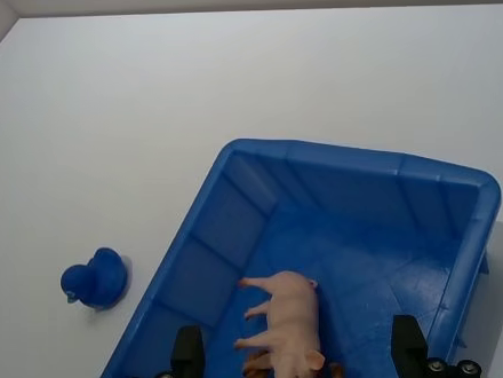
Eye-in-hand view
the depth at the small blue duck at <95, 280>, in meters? approx. 0.369 meters
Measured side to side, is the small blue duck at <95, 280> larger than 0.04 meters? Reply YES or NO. YES
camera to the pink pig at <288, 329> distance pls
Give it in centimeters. approx. 25.2 centimeters
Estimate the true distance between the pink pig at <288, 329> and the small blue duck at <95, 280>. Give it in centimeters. approx. 19.7 centimeters
